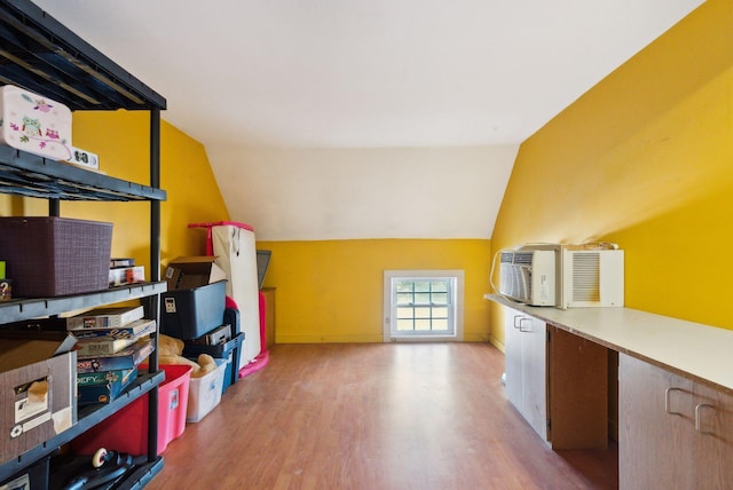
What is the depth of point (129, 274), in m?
1.473
